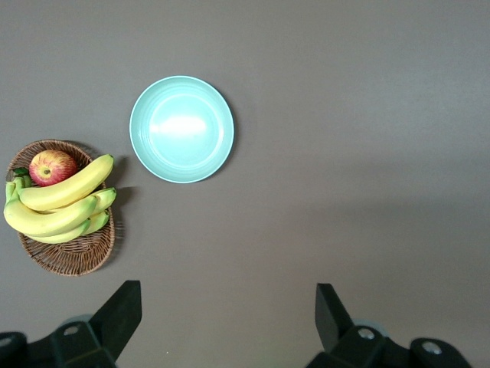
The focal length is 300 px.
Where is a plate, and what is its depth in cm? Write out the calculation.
Position in the image: (181, 124)
Opposite edges: (182, 76), (182, 182)
Span in pixels = 182 - 76 = 106 px
Real span ≈ 19.8 cm
Depth = focal length · real span / span in pixels = 300 · 19.8 / 106 = 56.0 cm
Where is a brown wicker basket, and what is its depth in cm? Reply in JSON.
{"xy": [77, 257], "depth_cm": 62.3}
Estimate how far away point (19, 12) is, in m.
0.559
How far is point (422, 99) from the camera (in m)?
0.547
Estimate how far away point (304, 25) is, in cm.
53.7
